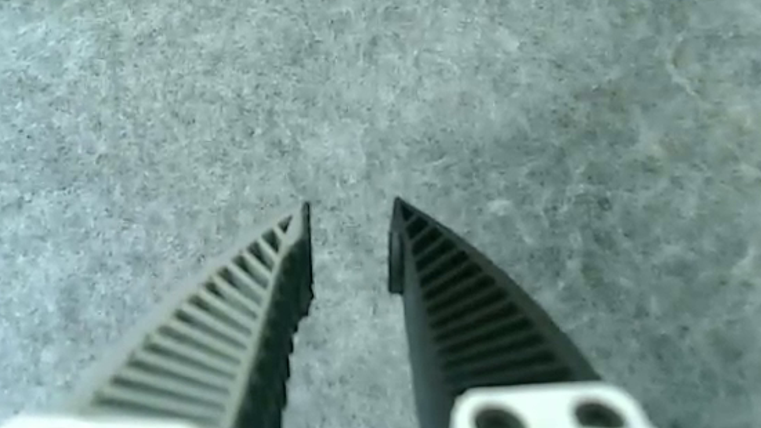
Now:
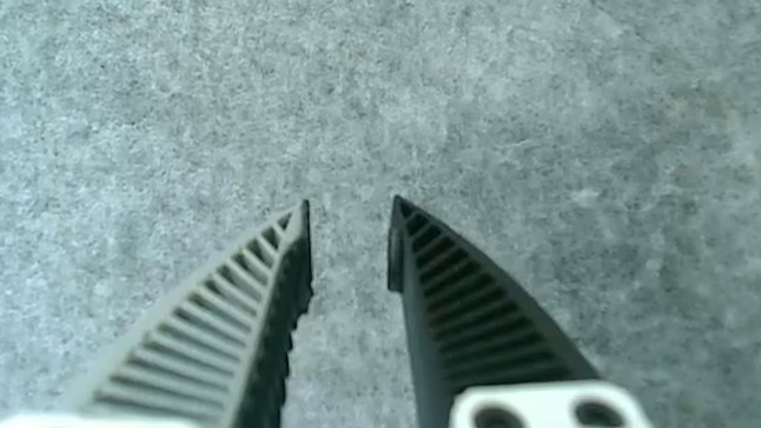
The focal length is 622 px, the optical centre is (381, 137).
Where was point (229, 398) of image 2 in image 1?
on the gripper
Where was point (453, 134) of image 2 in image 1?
[373, 161]
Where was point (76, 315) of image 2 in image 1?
[25, 385]
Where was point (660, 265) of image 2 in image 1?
[581, 264]
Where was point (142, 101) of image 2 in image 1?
[71, 166]
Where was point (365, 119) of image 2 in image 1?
[287, 156]
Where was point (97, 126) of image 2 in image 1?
[29, 196]
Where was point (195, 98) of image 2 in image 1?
[122, 156]
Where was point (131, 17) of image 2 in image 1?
[52, 85]
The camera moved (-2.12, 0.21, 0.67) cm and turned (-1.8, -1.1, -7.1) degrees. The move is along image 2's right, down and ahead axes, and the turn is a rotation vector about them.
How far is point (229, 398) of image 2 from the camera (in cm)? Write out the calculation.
In image 1: it moves with the camera, so can't triangulate
Estimated depth ≈ 8.0 cm
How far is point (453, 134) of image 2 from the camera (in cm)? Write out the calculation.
In image 1: (373, 161)
Lens distortion: small
Corrected for the turn = (373, 161) rotated by (1.8, 1.1, 7.1) degrees = (383, 141)
Parallax in x = 383 - 453 = -70 px
Pixels from centre = 383 - 381 = 2 px
Depth = (focal length · move right - pixels from centre · move ahead) / parallax = (622 · (-2.12) - 2 · 0.67) / (-70) = (-1318.64 - 1.34) / (-70) = -1319.98 / (-70) = 18.9 cm
